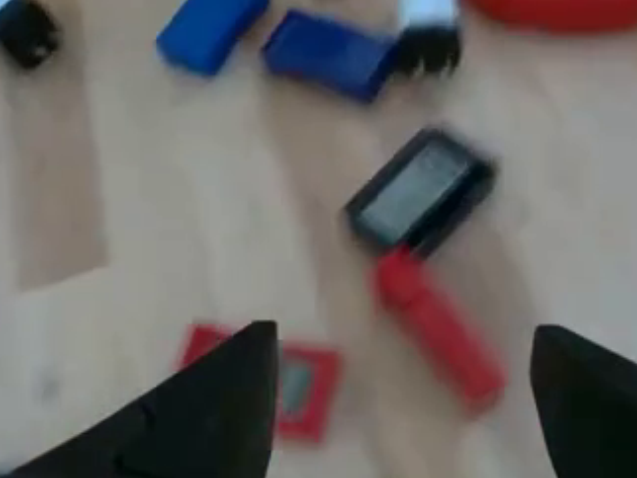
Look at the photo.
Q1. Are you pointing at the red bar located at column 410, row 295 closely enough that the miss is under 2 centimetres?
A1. No.

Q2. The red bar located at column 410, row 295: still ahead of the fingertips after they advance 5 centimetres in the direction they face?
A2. Yes.

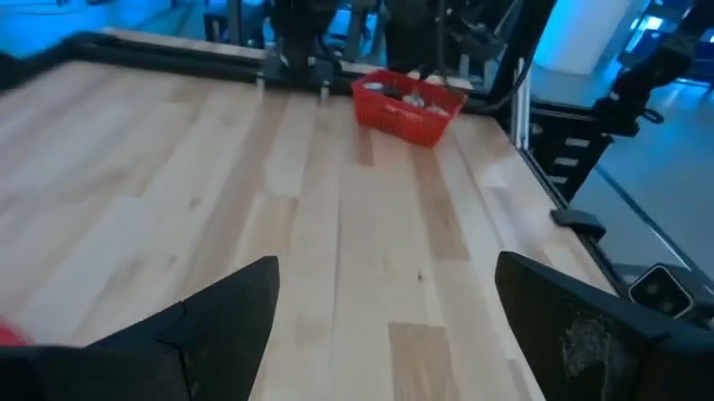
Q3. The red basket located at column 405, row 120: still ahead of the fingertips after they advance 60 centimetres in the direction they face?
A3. No.

